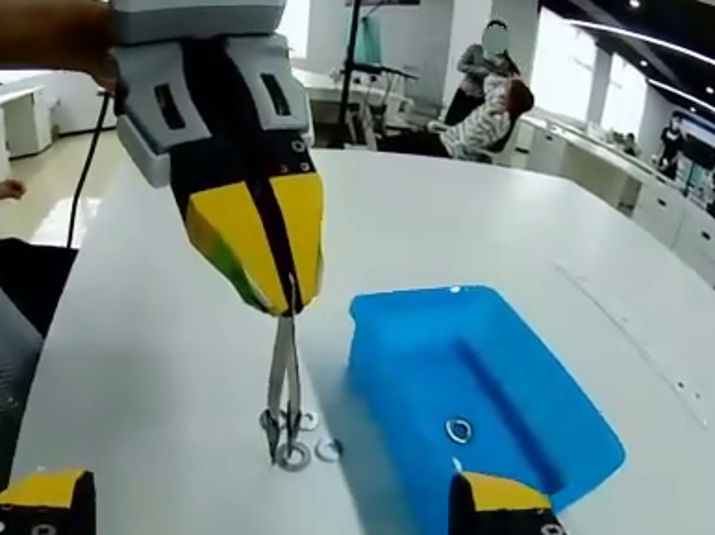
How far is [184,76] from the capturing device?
0.445 ft

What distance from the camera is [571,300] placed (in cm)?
41.7

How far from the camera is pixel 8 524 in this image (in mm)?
47

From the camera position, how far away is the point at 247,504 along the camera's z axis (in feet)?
0.541

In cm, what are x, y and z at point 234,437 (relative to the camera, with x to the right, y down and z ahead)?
(-6.7, 9.6, 19.8)

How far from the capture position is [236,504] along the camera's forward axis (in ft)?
0.536

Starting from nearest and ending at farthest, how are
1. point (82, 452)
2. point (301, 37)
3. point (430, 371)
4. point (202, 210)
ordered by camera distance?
1. point (202, 210)
2. point (82, 452)
3. point (430, 371)
4. point (301, 37)

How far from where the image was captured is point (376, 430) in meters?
0.223

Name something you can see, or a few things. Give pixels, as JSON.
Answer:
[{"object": "tweezers", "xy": [286, 376]}]

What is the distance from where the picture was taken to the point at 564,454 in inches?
8.14

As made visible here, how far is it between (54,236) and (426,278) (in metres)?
2.087

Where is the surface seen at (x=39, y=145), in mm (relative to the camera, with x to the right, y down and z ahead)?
(-3061, -1345, 2830)

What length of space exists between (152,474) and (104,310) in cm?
15.8

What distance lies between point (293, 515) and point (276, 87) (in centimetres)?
20.2

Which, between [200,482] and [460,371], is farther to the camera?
[460,371]

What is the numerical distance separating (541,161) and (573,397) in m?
3.264

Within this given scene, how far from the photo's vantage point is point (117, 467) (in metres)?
0.160

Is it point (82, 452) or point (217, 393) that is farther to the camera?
point (217, 393)
